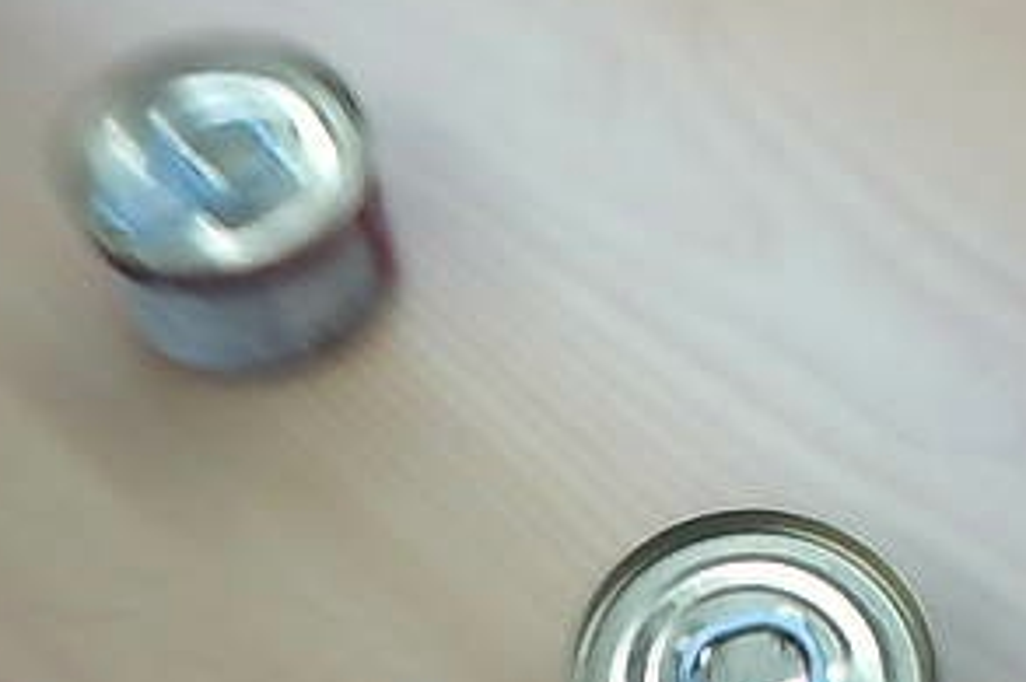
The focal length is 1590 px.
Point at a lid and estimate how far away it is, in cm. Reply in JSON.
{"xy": [218, 155], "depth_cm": 28.7}
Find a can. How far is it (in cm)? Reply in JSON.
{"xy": [754, 662], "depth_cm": 23.0}
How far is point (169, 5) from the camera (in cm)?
36.7
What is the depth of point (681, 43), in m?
0.357
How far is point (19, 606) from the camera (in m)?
0.278
